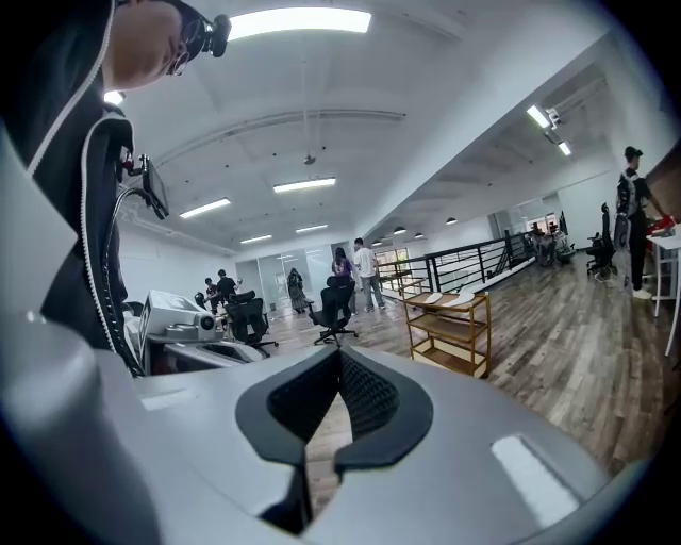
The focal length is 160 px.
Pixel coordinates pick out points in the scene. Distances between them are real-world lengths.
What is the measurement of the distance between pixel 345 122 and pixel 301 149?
104.4cm

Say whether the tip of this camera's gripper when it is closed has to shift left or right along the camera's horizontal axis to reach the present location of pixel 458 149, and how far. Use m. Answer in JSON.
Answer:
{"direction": "right", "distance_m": 1.412}

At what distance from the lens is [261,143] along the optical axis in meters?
2.383

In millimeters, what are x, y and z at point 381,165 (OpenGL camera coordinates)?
(954, 2349, -3421)

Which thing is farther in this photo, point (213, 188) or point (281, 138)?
point (213, 188)

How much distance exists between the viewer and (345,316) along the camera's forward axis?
2188mm

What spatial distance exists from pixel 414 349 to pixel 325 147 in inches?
149.45

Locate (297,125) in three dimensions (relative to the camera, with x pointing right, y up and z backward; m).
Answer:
(-0.761, 2.403, -2.210)

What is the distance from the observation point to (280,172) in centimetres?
343.4

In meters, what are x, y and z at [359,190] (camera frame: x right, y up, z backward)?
(0.599, 2.509, -5.137)

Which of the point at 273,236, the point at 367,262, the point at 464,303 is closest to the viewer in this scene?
the point at 464,303

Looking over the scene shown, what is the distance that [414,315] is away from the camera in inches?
107.41

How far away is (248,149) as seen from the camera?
242.6 centimetres

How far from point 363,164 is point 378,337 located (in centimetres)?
397.0

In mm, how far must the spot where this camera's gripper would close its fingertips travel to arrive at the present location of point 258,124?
2949

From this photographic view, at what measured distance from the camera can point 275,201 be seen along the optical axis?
471.8cm

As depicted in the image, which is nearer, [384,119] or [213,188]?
[384,119]

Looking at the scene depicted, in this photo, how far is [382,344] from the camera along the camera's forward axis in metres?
1.970

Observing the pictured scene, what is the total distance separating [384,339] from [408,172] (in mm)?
2818

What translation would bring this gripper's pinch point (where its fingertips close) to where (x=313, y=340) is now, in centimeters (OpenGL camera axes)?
(-47.2, -124.7, -246.1)

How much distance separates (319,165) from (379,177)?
1.505 meters

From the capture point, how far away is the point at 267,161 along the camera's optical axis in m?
2.918

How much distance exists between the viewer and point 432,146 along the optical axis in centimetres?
181.0

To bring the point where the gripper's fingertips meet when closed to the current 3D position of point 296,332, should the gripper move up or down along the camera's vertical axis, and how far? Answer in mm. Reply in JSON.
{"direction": "down", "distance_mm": 1358}

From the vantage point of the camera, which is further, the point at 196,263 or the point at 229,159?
the point at 196,263

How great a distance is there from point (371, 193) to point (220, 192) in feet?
13.481

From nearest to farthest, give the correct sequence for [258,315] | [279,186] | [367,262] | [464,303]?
1. [464,303]
2. [258,315]
3. [279,186]
4. [367,262]
